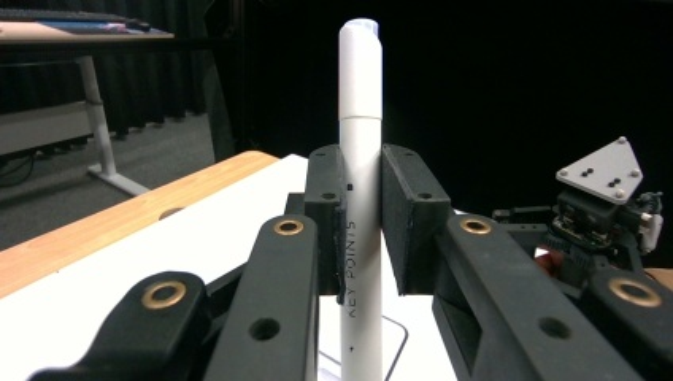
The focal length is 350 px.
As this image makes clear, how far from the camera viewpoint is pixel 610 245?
0.290 meters

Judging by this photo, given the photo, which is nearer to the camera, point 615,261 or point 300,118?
point 615,261

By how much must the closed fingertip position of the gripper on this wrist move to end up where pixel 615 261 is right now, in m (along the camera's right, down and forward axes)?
(0.231, 0.064, 0.181)

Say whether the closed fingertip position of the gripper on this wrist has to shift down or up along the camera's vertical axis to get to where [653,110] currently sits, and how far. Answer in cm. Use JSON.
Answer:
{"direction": "up", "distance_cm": 12.4}

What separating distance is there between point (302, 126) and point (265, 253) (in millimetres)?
1093

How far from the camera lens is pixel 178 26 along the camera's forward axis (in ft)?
7.466

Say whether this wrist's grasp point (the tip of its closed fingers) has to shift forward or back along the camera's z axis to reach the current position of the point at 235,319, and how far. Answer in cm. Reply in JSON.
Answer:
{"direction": "back", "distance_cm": 5.7}

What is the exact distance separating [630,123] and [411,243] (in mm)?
689

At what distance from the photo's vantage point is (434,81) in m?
0.741

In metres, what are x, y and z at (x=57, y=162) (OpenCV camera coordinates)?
(-1.495, -0.151, 1.832)

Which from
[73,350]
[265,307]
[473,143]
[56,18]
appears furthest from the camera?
[56,18]

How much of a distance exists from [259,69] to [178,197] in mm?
877

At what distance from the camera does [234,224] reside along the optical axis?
1.455 feet

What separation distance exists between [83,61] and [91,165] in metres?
0.588

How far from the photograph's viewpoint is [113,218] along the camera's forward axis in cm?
44.5

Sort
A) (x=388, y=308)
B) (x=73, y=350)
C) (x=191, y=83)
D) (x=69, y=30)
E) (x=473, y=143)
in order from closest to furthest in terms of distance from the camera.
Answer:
(x=73, y=350) → (x=388, y=308) → (x=473, y=143) → (x=69, y=30) → (x=191, y=83)

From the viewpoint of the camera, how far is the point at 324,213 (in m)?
0.078

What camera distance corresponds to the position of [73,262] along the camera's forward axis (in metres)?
0.349

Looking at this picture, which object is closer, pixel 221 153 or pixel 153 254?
pixel 153 254

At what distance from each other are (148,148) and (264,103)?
1.231 metres

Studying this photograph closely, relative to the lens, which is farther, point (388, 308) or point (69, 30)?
point (69, 30)

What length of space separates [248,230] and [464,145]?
1.674 ft

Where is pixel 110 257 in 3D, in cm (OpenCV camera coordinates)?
(-23.9, 7.1, 36.2)

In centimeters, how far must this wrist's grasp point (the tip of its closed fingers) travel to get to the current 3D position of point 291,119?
109.7

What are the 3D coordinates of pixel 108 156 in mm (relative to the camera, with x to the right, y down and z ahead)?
(-1088, -164, 1633)

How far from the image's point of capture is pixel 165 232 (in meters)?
0.411

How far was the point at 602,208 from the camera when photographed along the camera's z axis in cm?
28.3
